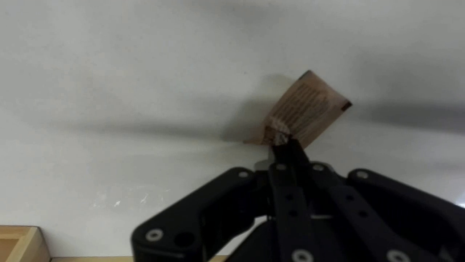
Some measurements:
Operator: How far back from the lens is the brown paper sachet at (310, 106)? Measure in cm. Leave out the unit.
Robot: 15.5
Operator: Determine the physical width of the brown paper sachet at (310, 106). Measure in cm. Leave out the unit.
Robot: 4.8
